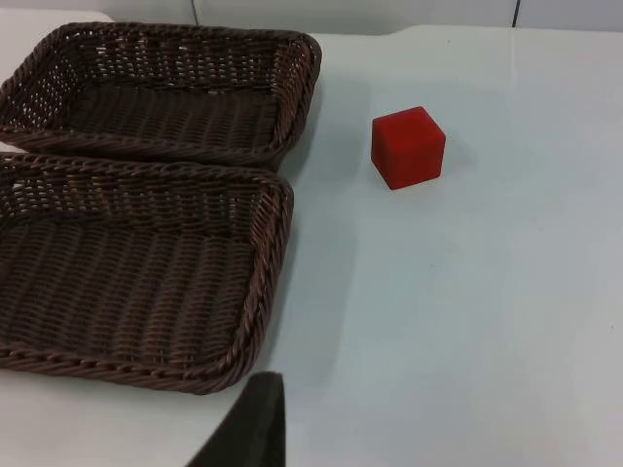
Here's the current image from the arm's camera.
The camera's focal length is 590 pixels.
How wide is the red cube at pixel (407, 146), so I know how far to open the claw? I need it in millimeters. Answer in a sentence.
The red cube at pixel (407, 146) is roughly 73 mm across.
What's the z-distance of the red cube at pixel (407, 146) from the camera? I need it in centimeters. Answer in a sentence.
Relative to the camera, the red cube at pixel (407, 146) sits at a depth of 51.0 cm.
